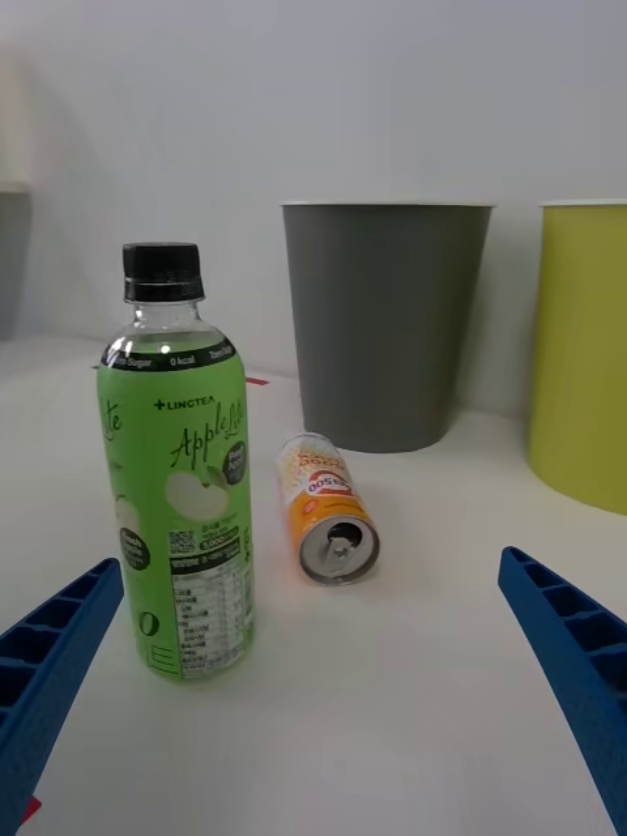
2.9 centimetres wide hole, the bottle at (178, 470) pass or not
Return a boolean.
False
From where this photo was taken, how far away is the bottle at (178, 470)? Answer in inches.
Approximately 8.2 inches
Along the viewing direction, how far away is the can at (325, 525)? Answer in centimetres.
Approximately 30.5 centimetres
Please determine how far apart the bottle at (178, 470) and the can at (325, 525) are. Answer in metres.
Approximately 0.124 metres
